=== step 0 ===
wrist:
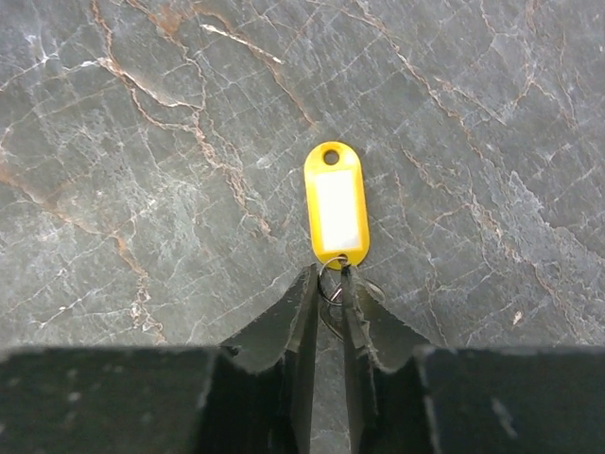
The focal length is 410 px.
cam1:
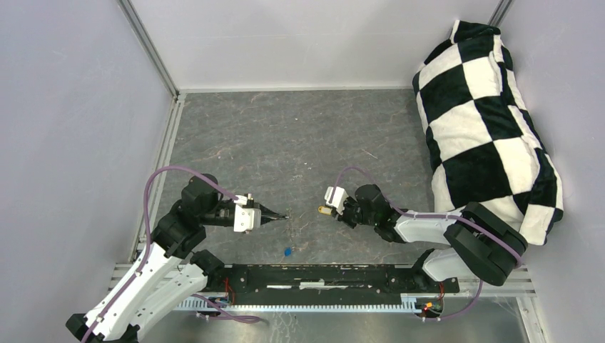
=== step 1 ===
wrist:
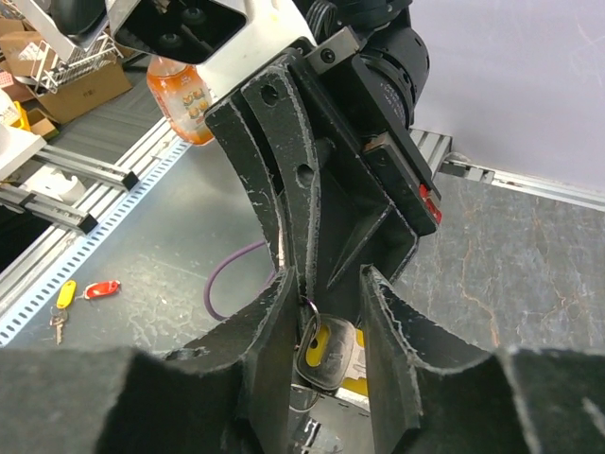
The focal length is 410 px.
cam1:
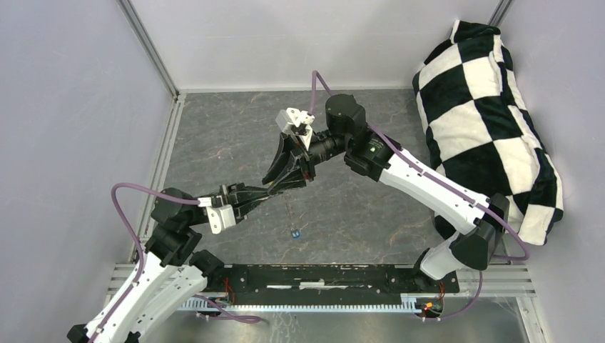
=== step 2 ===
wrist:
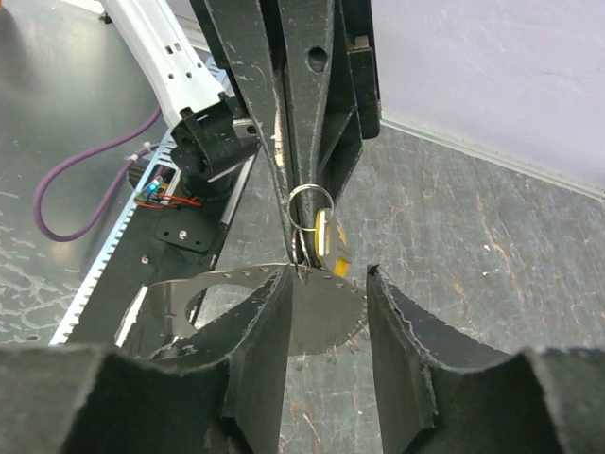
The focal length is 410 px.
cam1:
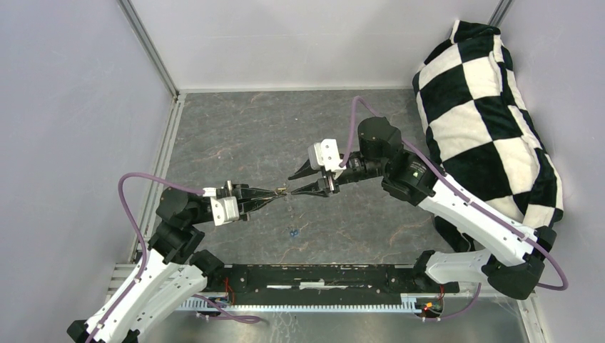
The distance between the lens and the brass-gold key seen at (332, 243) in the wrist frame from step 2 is 16.9 cm.
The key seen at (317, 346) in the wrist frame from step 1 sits 15.0 cm from the camera.
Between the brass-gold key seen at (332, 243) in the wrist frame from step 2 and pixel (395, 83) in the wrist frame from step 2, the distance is 63.4 cm.
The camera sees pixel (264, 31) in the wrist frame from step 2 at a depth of 15.5 cm.
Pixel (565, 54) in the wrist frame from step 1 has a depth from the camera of 50.8 cm.
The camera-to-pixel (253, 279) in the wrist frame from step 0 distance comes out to 15.4 cm.
